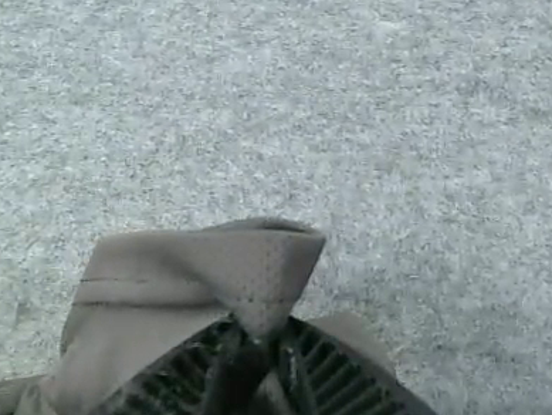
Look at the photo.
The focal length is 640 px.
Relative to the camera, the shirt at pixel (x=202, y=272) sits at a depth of 0.14 m.
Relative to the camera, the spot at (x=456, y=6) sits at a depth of 0.34 m.
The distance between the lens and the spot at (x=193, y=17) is 0.36 m.
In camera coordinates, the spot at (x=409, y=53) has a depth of 0.33 m.
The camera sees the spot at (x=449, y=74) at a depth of 0.32 m.
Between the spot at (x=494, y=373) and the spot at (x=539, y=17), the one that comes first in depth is the spot at (x=494, y=373).
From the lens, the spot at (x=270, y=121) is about 0.31 m away.
